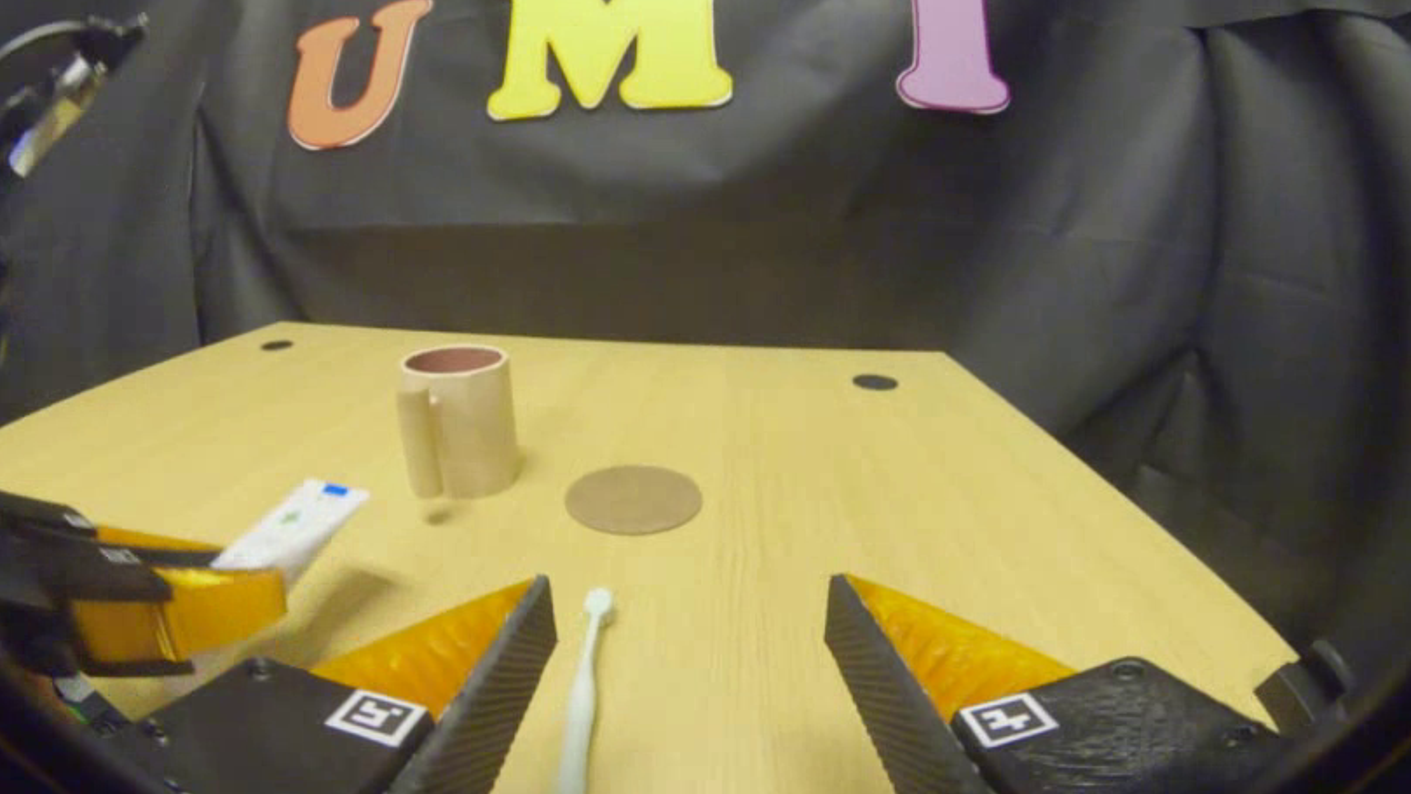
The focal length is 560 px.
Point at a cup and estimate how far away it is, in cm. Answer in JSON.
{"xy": [457, 409], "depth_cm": 32.7}
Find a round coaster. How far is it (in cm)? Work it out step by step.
Pixel: (628, 499)
Endpoints: (565, 500), (702, 500)
Apparent span = 702 - 565 = 137 px
Actual span ~ 9.0 cm
Depth = focal length * actual span / apparent span = 560 * 9.0 / 137 = 36.8 cm
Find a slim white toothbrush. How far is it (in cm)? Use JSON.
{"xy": [581, 688], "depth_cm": 17.9}
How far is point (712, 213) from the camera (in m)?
0.72
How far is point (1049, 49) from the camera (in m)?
0.57
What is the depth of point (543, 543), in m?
0.30
